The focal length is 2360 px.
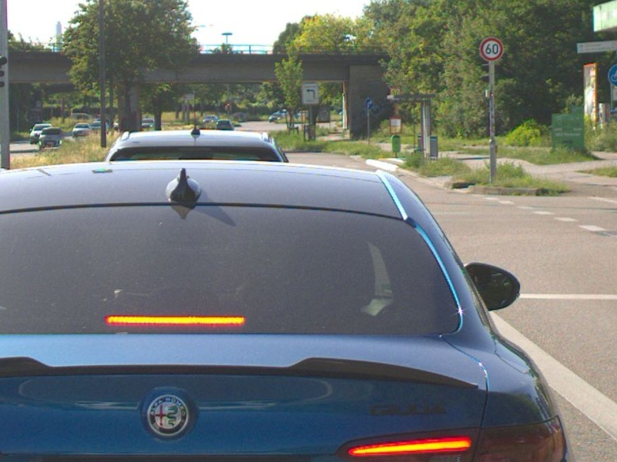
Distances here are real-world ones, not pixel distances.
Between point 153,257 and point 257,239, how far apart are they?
224 mm

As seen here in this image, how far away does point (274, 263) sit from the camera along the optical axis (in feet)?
16.5

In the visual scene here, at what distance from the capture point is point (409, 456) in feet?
15.2

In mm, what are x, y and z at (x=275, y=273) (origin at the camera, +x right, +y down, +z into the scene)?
(-70, 89, 5032)

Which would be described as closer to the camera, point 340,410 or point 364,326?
point 340,410

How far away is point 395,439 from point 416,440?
0.07 m

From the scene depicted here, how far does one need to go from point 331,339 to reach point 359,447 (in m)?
0.25

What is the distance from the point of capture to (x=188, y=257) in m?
5.06

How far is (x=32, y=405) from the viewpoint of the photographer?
459 cm

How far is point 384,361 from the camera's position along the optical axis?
497cm

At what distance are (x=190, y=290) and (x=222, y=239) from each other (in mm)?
187

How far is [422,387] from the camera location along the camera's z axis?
15.8 feet

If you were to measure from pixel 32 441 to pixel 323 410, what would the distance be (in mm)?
568

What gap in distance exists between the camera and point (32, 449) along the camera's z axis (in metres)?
4.58

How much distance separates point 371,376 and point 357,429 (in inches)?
10.8

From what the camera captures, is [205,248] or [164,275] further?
[205,248]

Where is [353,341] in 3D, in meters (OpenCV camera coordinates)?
(0.09, 0.22, 4.82)

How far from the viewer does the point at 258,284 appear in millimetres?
5117

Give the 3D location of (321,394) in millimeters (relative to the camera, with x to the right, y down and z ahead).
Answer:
(26, 314, 4591)

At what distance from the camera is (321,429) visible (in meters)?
4.62

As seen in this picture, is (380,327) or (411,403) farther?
(380,327)
